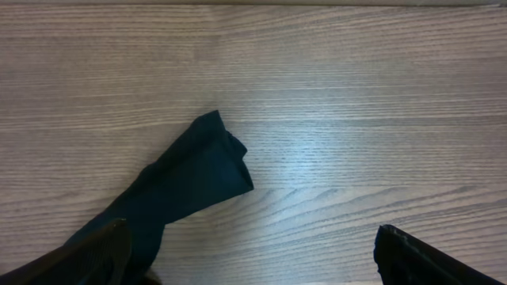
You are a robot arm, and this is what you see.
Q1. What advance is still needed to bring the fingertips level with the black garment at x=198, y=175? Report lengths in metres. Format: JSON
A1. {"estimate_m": 0.171}

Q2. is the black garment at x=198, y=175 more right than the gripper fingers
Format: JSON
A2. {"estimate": false}

